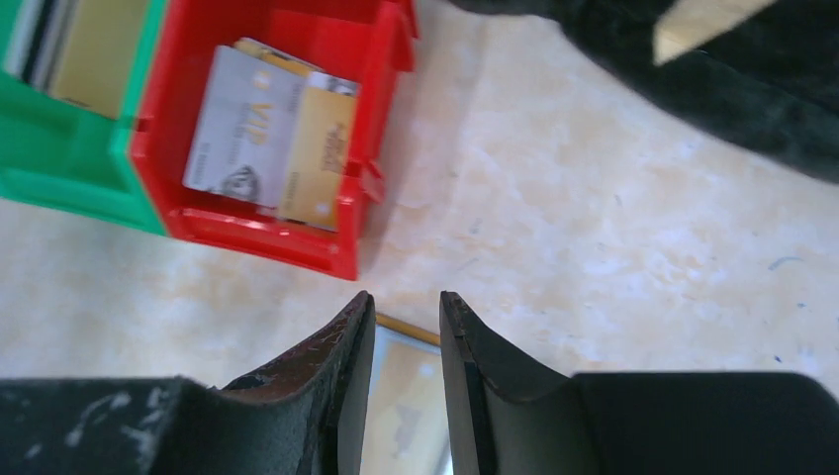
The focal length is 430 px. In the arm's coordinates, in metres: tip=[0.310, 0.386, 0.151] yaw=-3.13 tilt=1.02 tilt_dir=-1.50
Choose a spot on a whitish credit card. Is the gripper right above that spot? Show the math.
Whitish credit card: at (242, 139)
Spot straight below the gripper: (433, 300)
Offset right in the picture ≈ -0.112 m
Offset up in the picture ≈ 0.097 m
Picture right, in the arm's axes = (cos(yaw), sin(yaw)) = (cos(-3.13), sin(-3.13)) = (-1.000, -0.012)
Picture up, in the arm's axes = (-sin(yaw), cos(yaw)) = (0.012, -1.000)
Move = offset right × picture right + offset up × picture up = -0.112 × (-1.000, -0.012) + 0.097 × (0.012, -1.000) = (0.113, -0.096) m
Target = tip + move = (0.310, 0.386) + (0.113, -0.096) = (0.423, 0.290) m
Distance to move = √(0.113² + (-0.096)²) = 0.148 m
Lined up (within 0.02 m)? 0.148 ≥ 0.02, so no
